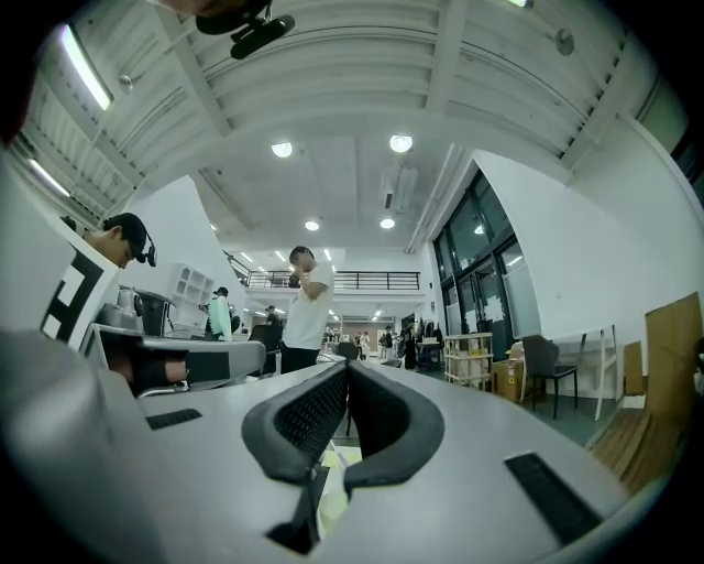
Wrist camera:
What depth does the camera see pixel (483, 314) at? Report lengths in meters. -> Around 3.152m.
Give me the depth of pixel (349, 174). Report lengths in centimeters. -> Around 443.0cm.
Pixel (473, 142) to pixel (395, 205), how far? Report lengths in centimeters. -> Around 423.5cm.
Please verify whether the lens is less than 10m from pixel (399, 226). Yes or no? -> Yes.
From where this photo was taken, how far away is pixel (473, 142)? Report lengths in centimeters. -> Around 97.6cm.
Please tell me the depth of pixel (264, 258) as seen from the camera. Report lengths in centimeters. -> Around 644.5cm.
